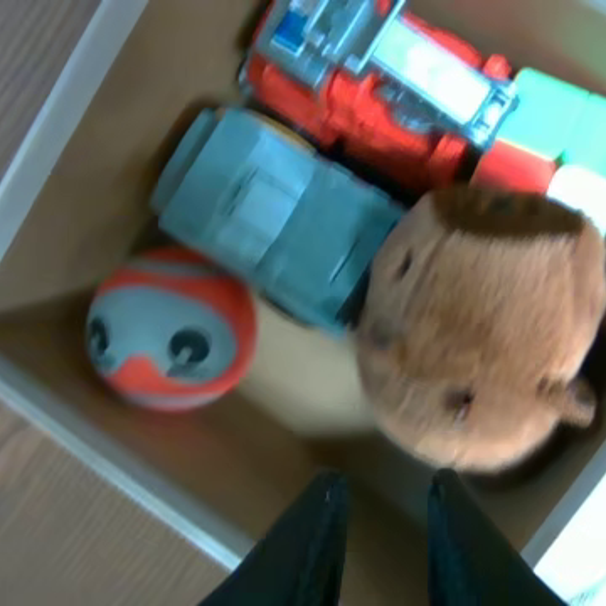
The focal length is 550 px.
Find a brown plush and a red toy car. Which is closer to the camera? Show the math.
Brown plush: at (487, 300), depth ≈ 14.0 cm
Red toy car: at (342, 115), depth ≈ 17.6 cm
Comparison: 14.0 < 17.6
Closer to the camera: brown plush
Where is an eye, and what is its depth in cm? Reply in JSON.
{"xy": [189, 345], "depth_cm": 18.1}
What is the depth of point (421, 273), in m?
0.145
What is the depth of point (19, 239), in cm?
17.2
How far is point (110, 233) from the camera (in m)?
0.201
